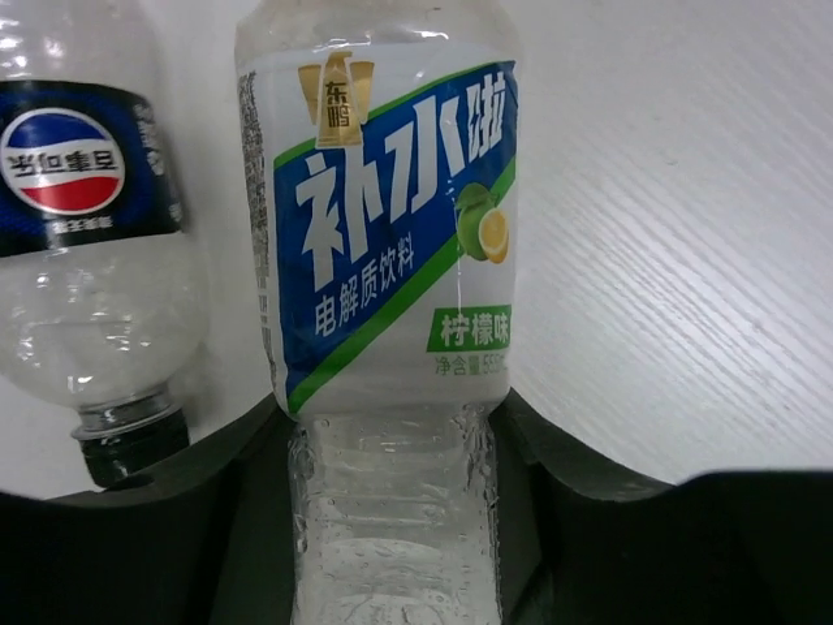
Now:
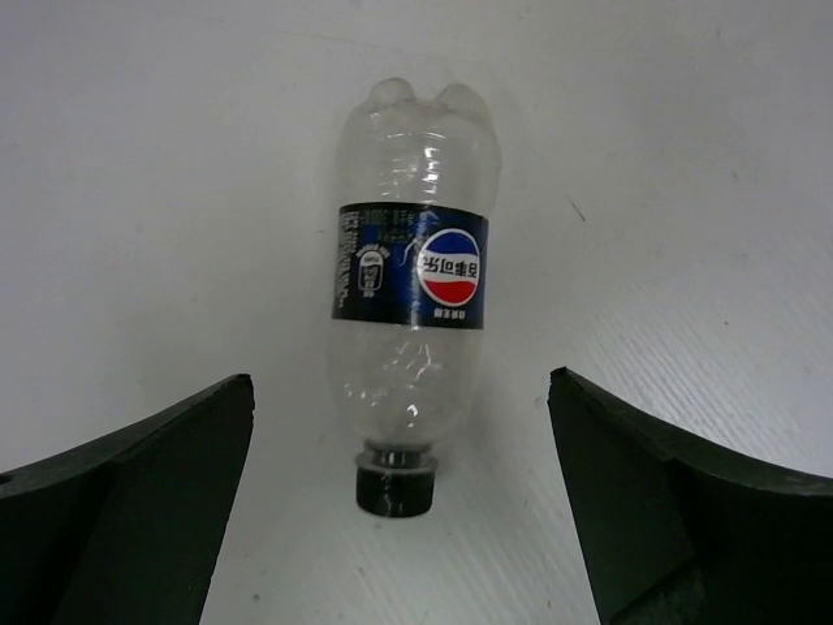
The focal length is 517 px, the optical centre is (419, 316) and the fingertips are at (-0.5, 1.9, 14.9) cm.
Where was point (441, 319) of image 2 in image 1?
[73, 234]
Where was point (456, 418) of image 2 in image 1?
[179, 345]
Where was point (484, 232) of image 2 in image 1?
[118, 104]
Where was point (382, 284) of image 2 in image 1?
out of view
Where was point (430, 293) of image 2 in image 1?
[36, 204]
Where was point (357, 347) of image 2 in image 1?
out of view
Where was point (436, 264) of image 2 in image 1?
[32, 164]
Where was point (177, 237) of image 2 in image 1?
out of view
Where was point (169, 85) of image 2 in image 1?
out of view
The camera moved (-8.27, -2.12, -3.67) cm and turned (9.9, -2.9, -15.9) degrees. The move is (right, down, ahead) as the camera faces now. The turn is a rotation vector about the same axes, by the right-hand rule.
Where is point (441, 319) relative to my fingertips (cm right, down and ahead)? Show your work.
In image 1: (73, 234)
Lens distortion: small
Without the rotation = (73, 234) rotated by (-9.9, 2.9, 15.9) degrees = (139, 241)
Parallax in x = 139 - 441 = -302 px
Pixels from centre = 139 - 419 = -280 px
Depth = (focal length * move right - pixels from centre * move ahead) / parallax = (517 * (-8.27) - (-280) * (-3.67)) / (-302) = (-4275.59 - 1027.6) / (-302) = -5303.19 / (-302) = 17.6 cm
Right of the camera = (x - centre x) * depth / focal length = (441 - 419) * 17.6 / 517 = 0.7 cm
Down from the camera = (y - centre y) * depth / focal length = (319 - 316) * 17.6 / 517 = 0.1 cm
Offset = (right, down, depth) - fingertips = (0.7, 0.1, 17.6) - (-0.5, 1.9, 14.9) = (1.2, -1.8, 2.7) cm
Would the fingertips close on that exact spot? no
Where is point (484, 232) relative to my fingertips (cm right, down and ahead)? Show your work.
In image 1: (118, 104)
Lens distortion: small
Without the rotation = (118, 104) rotated by (-9.9, 2.9, 15.9) degrees = (221, 142)
Parallax in x = 221 - 484 = -263 px
Pixels from centre = 221 - 419 = -198 px
Depth = (focal length * move right - pixels from centre * move ahead) / parallax = (517 * (-8.27) - (-198) * (-3.67)) / (-263) = (-4275.59 - 726.66) / (-263) = -5002.25 / (-263) = 19.0 cm
Right of the camera = (x - centre x) * depth / focal length = (484 - 419) * 19.0 / 517 = 2.4 cm
Down from the camera = (y - centre y) * depth / focal length = (232 - 316) * 19.0 / 517 = -3.1 cm
Offset = (right, down, depth) - fingertips = (2.4, -3.1, 19.0) - (-0.5, 1.9, 14.9) = (2.9, -5.0, 4.1) cm
Would the fingertips close on that exact spot? no
